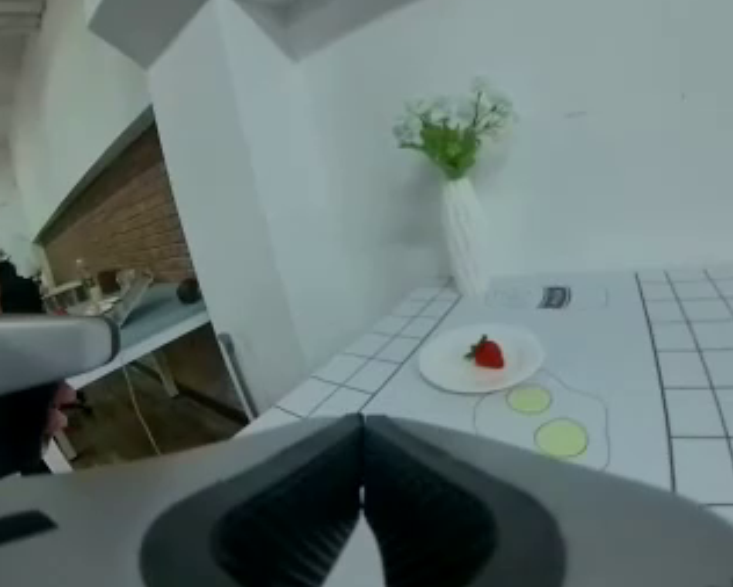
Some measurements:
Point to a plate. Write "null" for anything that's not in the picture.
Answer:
[446, 372]
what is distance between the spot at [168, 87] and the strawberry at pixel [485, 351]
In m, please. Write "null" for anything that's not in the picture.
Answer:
0.968 meters.
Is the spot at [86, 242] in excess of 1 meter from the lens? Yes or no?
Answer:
Yes.
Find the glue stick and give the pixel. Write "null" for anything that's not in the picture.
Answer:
null
